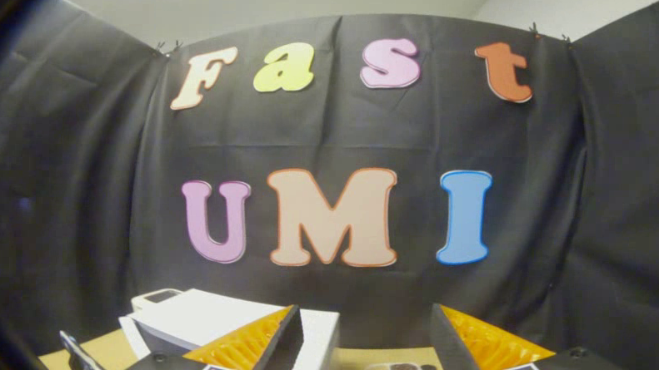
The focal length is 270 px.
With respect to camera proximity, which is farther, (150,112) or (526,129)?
(150,112)

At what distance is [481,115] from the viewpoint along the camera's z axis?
2.283 feet

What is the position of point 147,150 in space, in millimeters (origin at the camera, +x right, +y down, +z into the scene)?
(-781, -169, 935)

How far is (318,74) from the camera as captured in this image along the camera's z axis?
81.3 centimetres

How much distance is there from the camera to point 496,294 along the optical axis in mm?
648

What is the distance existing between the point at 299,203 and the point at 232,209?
231mm

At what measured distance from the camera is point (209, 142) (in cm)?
86.6

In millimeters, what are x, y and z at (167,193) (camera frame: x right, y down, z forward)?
(-627, 28, 891)

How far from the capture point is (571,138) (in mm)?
604

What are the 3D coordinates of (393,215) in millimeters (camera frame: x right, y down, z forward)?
(177, 97, 723)

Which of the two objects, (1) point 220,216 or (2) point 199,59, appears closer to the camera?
(1) point 220,216

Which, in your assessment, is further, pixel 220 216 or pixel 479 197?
pixel 220 216

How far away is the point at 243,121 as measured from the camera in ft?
2.770

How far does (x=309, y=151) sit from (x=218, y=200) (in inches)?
13.92

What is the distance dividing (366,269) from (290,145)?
47.5 cm

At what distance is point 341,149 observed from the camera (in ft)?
2.524

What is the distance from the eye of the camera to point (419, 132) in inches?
28.77

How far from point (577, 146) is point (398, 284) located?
80.6 centimetres

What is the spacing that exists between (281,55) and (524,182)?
0.953 m

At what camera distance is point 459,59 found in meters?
0.723

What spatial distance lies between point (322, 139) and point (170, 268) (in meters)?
0.799
